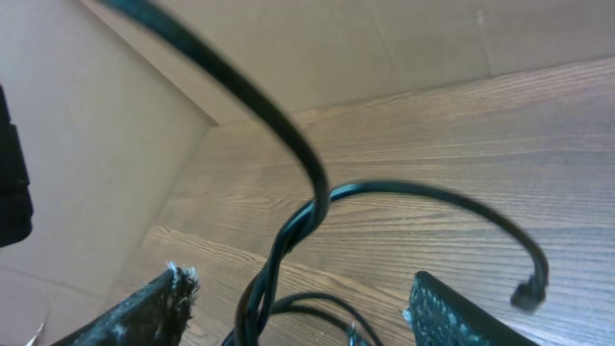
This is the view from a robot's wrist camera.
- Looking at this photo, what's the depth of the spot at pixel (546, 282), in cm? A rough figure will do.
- About 33 cm.
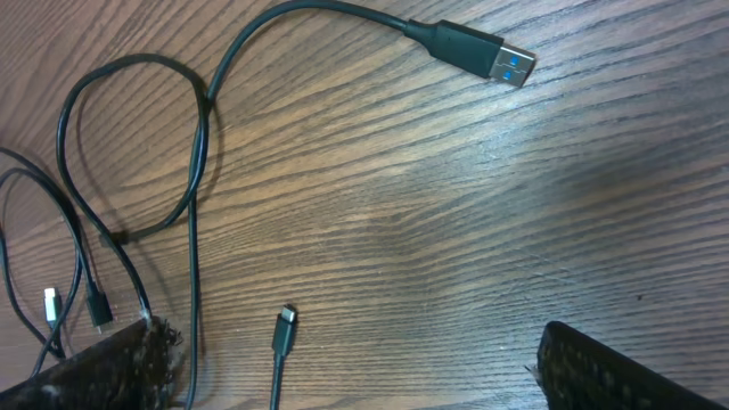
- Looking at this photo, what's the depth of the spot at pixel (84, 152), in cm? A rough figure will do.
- About 28 cm.
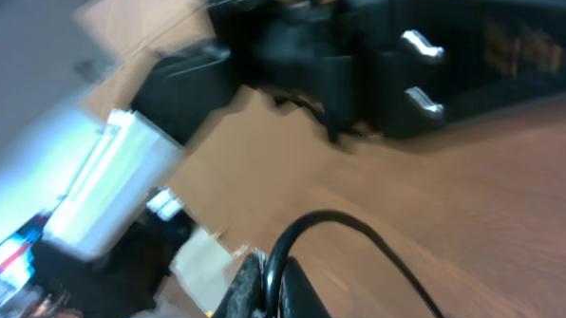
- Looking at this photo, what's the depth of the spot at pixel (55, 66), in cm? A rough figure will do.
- About 325 cm.
